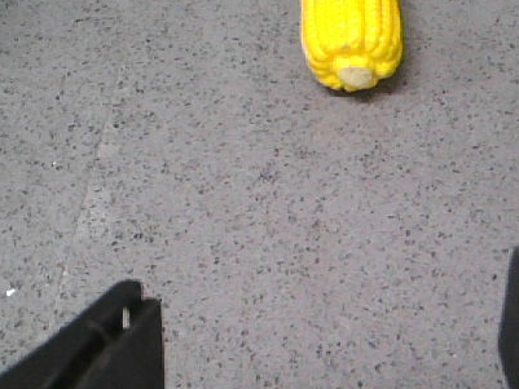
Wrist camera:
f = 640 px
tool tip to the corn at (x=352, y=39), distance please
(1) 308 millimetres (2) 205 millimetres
(2) 205 millimetres
